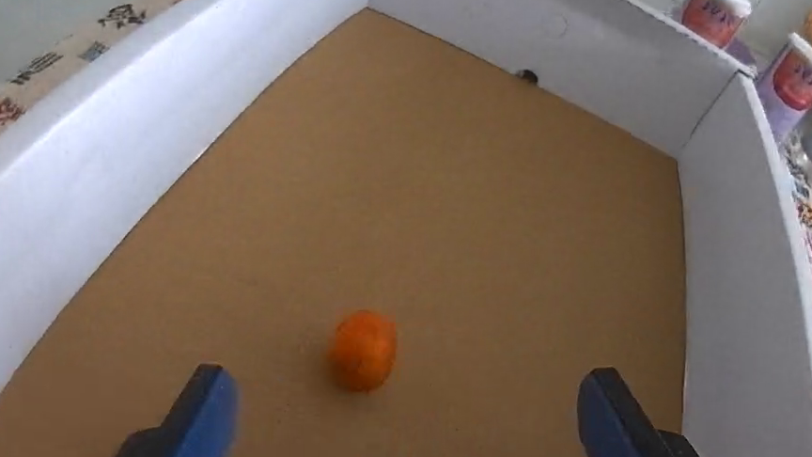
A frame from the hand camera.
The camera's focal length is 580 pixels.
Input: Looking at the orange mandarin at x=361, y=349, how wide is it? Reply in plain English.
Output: A gripper closing on the orange mandarin at x=361, y=349 needs an opening of about 29 mm.
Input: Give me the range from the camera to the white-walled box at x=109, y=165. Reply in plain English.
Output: The scene depth at the white-walled box at x=109, y=165 is 212 mm.
